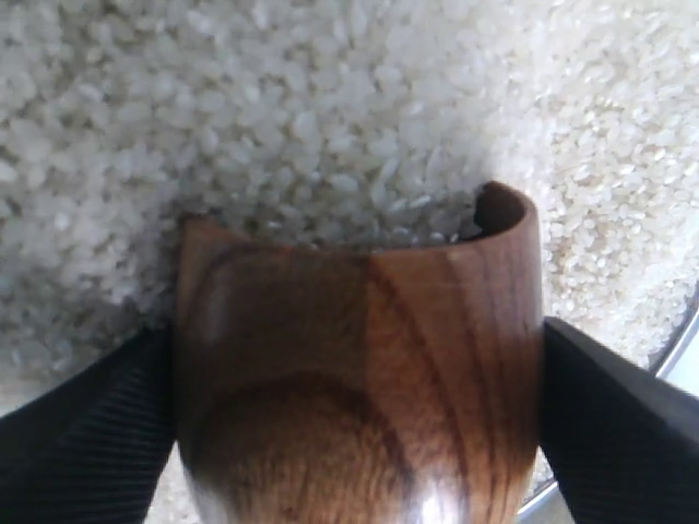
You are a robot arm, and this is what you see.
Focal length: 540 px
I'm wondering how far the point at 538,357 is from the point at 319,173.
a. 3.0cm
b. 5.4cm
b
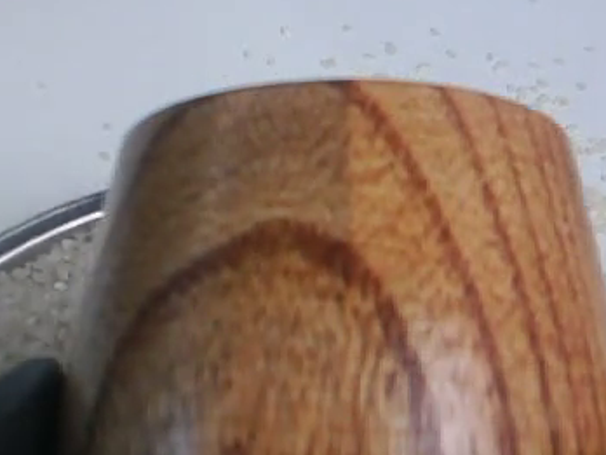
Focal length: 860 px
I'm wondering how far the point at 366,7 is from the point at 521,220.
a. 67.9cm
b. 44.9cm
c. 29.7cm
c
